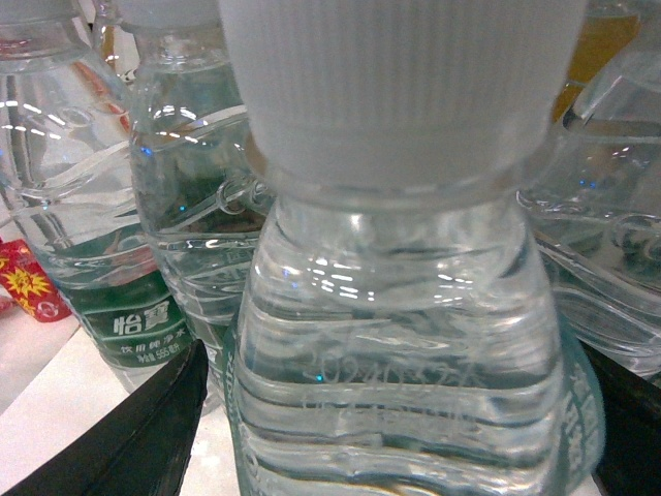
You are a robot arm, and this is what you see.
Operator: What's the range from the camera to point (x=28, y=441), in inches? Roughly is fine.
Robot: 10 inches
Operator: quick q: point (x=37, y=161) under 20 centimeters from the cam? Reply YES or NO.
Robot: YES
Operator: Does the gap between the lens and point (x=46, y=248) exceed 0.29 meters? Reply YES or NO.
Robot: NO
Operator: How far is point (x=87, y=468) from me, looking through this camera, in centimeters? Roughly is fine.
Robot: 6 centimeters
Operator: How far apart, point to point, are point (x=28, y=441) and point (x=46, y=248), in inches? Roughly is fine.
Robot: 7 inches
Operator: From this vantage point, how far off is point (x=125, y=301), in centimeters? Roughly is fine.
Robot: 17 centimeters
